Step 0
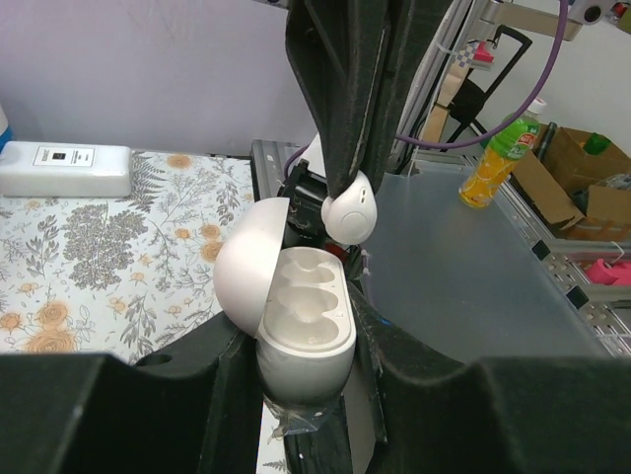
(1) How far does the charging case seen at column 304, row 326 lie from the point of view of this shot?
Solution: Approx. 9.1 centimeters.
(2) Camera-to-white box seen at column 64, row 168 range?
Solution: Approx. 52.7 centimeters.
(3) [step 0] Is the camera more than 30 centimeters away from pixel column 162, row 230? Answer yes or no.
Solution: Yes.
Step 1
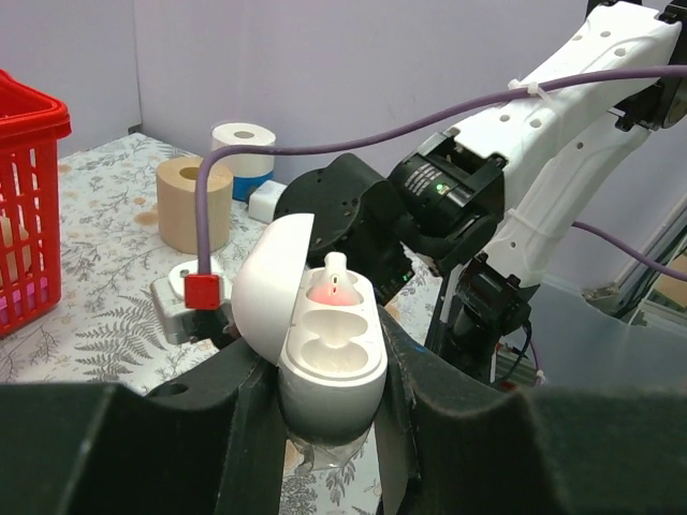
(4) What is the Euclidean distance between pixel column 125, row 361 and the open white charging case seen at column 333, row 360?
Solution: Approx. 44.4 centimeters.
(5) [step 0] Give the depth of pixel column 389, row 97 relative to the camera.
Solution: Approx. 12.0 centimeters.
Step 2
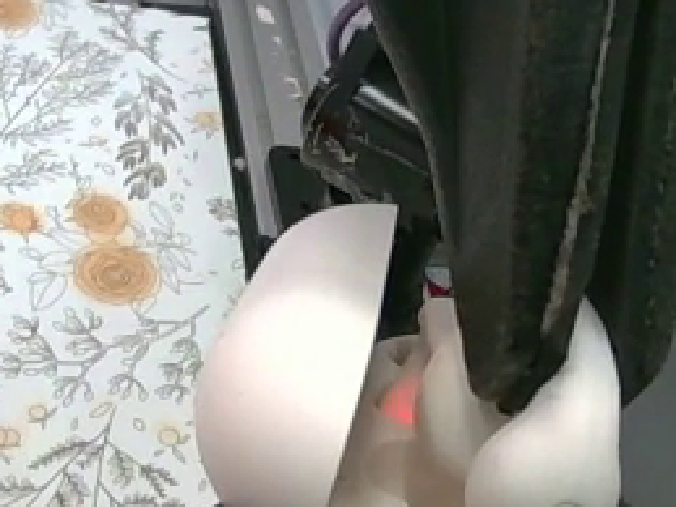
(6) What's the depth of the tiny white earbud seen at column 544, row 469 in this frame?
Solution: Approx. 8.4 centimeters.
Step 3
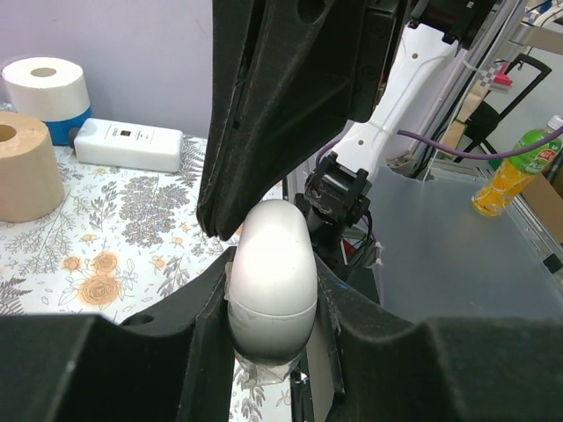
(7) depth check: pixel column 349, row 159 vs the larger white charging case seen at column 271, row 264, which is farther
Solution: Pixel column 349, row 159.
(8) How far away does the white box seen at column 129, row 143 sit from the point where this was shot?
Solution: Approx. 56.0 centimeters.
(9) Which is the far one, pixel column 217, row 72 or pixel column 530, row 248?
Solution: Pixel column 530, row 248.
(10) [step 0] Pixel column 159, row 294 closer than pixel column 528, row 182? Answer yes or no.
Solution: Yes.
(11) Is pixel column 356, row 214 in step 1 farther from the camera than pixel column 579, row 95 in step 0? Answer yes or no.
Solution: No.
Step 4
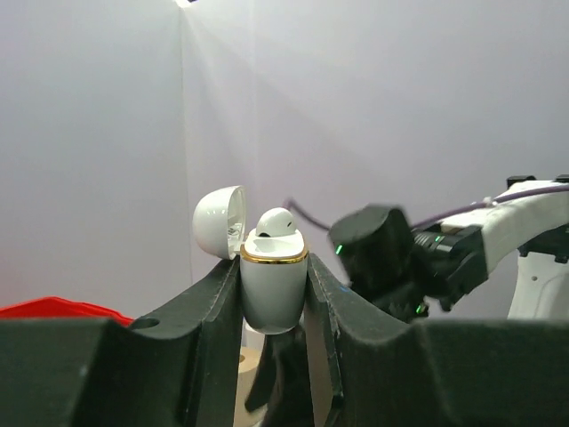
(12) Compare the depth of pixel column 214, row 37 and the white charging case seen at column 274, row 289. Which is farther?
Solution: Pixel column 214, row 37.
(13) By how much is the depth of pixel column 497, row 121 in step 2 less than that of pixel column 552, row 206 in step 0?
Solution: 170.7 centimeters.
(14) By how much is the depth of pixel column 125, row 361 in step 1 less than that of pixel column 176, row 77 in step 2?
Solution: 17.3 centimeters.
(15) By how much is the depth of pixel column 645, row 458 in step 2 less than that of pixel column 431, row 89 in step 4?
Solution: 20.3 centimeters.
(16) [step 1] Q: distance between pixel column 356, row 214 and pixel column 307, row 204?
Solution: Approx. 3.2 centimeters.
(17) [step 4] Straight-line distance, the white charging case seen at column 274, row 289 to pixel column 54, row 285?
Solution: Approx. 75.2 centimeters.
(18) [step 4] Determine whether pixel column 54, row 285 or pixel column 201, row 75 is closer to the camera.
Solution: Pixel column 54, row 285.
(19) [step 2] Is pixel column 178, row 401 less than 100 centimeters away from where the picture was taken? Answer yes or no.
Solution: Yes.
